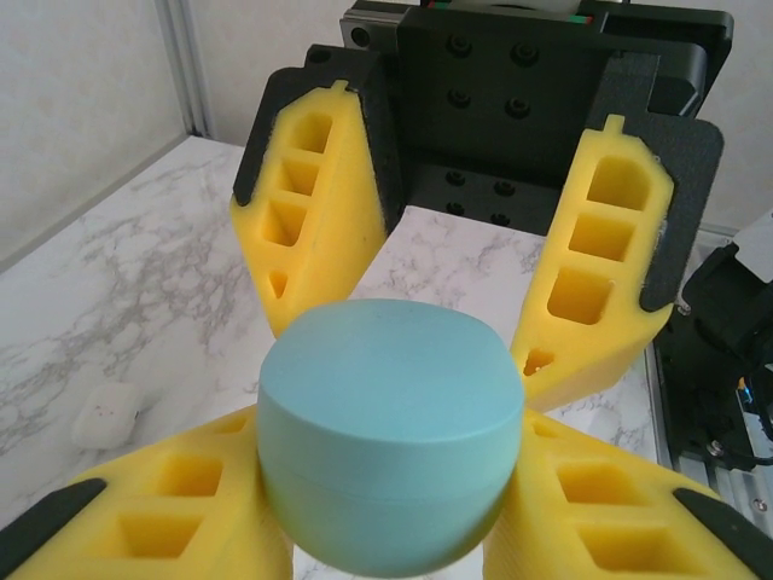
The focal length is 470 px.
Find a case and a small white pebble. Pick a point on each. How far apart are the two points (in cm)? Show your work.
Case: pixel (387, 422), depth ≈ 5.5 cm
Small white pebble: pixel (108, 416), depth ≈ 38.6 cm
Gap in the image plane ≈ 24.6 cm
Depth gap = 38.6 - 5.5 = 33.1 cm
Total distance = √(gap in the image plane² + depth gap²) = √(24.6² + 33.1²) = 41.2 cm
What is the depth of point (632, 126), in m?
0.093
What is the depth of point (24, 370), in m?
0.435
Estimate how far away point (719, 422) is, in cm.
42.9
